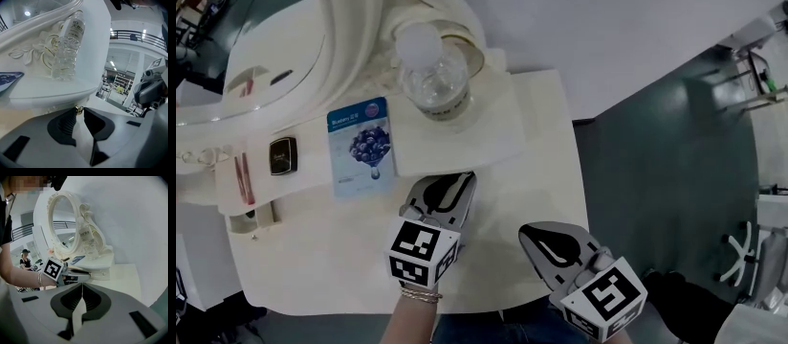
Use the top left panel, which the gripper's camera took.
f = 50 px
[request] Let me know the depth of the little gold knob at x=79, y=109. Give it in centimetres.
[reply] About 9.9 cm
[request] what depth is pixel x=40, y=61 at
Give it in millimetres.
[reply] About 108 mm
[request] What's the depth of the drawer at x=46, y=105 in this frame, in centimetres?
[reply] About 4.5 cm
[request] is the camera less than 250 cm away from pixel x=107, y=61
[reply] No
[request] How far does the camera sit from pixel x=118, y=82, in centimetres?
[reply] About 375.5 cm
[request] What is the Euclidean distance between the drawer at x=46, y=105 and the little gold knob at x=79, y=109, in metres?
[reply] About 0.071 m
